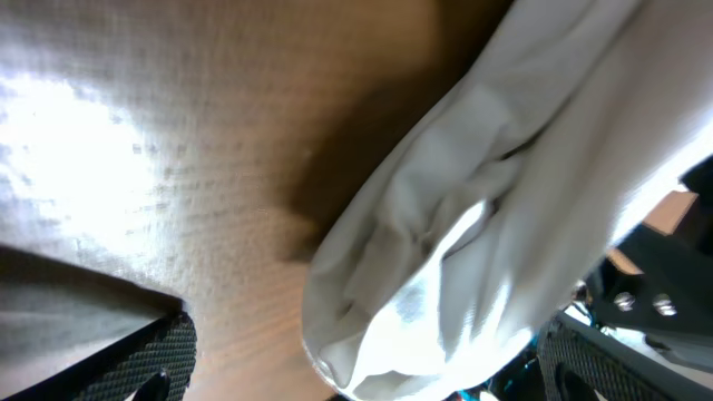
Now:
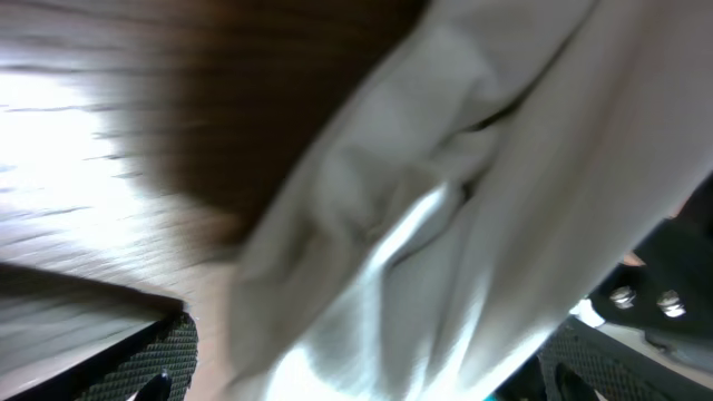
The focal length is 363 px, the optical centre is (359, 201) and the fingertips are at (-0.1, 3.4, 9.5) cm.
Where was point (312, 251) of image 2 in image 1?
[370, 253]
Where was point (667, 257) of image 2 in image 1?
[661, 265]
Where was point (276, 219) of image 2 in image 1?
[347, 226]
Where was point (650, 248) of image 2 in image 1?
[647, 259]
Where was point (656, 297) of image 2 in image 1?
[652, 299]
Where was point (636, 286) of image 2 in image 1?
[635, 292]
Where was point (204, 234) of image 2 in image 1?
[287, 237]
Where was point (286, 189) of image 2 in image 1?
[353, 203]
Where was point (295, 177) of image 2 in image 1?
[364, 195]
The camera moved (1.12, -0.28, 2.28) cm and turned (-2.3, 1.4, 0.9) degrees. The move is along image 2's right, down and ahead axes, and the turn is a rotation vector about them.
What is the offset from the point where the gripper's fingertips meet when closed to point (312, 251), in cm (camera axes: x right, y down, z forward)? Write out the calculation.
Match in image 1: (370, 253)
Lens distortion: small
With the camera's turn undone = (370, 253) rotated by (2.3, -1.4, -0.9) degrees = (362, 238)
Shift in x = 362 − 312 = 50 px
Pixels from centre = 362 − 359 = 3 px
Depth = (focal length × move right − pixels from centre × move ahead) ÷ shift = (363 × 1.12 − 3 × 2.28) ÷ 50 = (406.56 − 6.84) ÷ 50 = 399.72 ÷ 50 = 8.0 cm
Right of the camera = (x − centre x) × depth ÷ focal length = (312 − 359) × 8.0 ÷ 363 = -1.0 cm
Down from the camera = (y − centre y) × depth ÷ focal length = (251 − 201) × 8.0 ÷ 363 = 1.1 cm
From the fingertips = (right, down, depth) − fingertips = (-1.0, 1.1, 8.0) − (-0.1, 3.4, 9.5) = (-0.9, -2.3, -1.5) cm
Would the fingertips close on that exact spot? no
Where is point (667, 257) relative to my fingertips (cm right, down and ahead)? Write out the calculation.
Match in image 1: (661, 265)
Lens distortion: small
With the camera's turn undone = (661, 265) rotated by (2.3, -1.4, -0.9) degrees = (645, 244)
Shift in x = 645 − 667 = -22 px
Pixels from centre = 645 − 359 = 286 px
Depth = (focal length × move right − pixels from centre × move ahead) ÷ shift = (363 × 1.12 − 286 × 2.28) ÷ (-22) = (406.56 − 652.08) ÷ (-22) = -245.52 ÷ (-22) = 11.2 cm
Right of the camera ≈ 9.7 cm
Down from the camera ≈ 1.8 cm
From the fingertips = (right, down, depth) − fingertips = (9.7, 1.8, 11.2) − (-0.1, 3.4, 9.5) = (9.8, -1.6, 1.7) cm
Would the fingertips close on that exact spot? no
